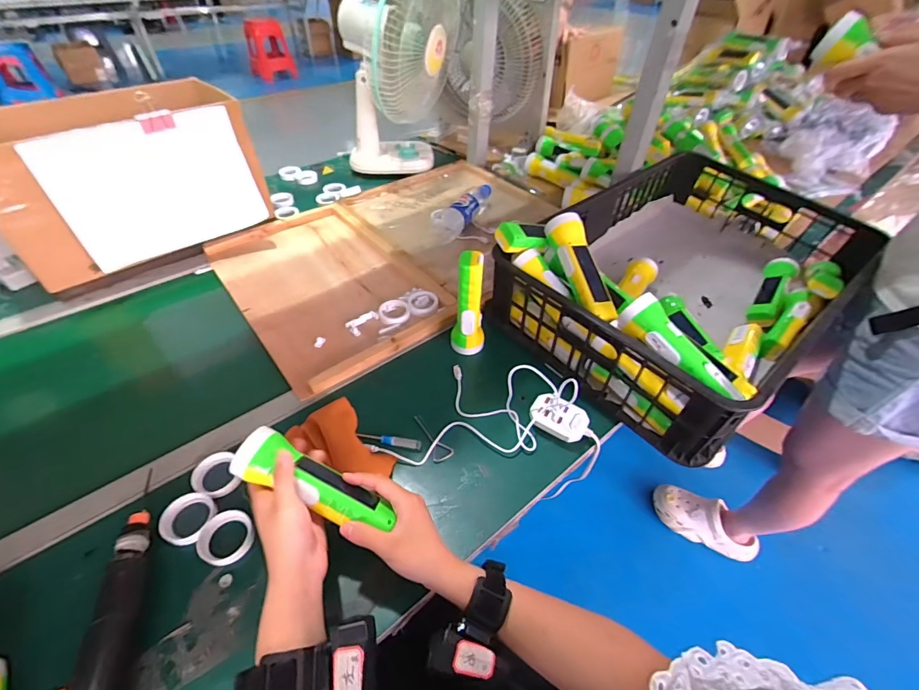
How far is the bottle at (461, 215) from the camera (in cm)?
93.1
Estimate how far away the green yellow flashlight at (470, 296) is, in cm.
61.9
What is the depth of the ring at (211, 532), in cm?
46.0
